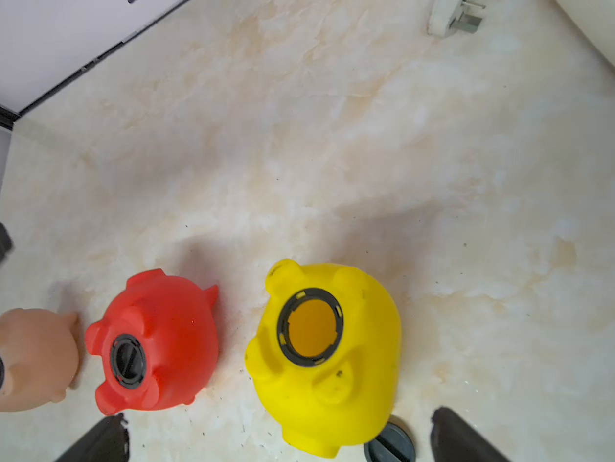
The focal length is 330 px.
If you cut the photo in half but wanted to keep the red piggy bank near (154,337), which half would you throw away, left or right? -> right
For someone standing across from the camera and looking straight back at it, is the yellow piggy bank near (324,350) to the right or left of the peach-pink piggy bank near (23,362)? -> left
